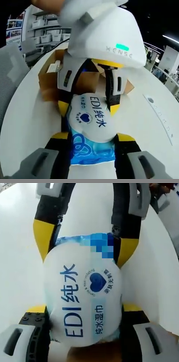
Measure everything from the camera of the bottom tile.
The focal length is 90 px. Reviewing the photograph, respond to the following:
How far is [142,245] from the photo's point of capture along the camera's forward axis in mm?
169

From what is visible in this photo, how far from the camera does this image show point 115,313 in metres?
0.076

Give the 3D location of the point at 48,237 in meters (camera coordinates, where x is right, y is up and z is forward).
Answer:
(-0.035, 0.030, 0.072)

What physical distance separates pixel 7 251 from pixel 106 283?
217 mm

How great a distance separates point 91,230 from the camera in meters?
0.167

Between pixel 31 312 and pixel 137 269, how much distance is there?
17.4 centimetres

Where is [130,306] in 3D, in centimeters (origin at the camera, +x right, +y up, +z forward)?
(4.7, -3.9, 9.5)

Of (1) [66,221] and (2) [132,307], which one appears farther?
(1) [66,221]

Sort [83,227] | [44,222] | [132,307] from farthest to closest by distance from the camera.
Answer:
[83,227]
[132,307]
[44,222]

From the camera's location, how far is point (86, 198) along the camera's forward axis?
0.606 feet

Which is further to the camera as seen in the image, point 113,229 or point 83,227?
point 83,227

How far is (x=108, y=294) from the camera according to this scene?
0.078 meters

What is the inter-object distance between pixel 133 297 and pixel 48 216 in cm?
16.8

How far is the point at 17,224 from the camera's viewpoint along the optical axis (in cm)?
16.3

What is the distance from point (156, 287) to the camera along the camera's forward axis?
0.155 metres

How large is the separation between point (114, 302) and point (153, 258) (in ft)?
0.503

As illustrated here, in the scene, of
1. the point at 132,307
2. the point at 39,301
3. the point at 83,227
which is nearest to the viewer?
the point at 132,307

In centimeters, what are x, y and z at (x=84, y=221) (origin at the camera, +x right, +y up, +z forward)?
(-0.9, 10.3, 17.0)

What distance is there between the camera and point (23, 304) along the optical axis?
5.28 inches

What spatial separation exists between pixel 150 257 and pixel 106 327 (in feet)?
0.532

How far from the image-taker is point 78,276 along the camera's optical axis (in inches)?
3.12

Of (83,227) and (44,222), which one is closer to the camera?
(44,222)

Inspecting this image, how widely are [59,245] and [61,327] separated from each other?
0.261 ft
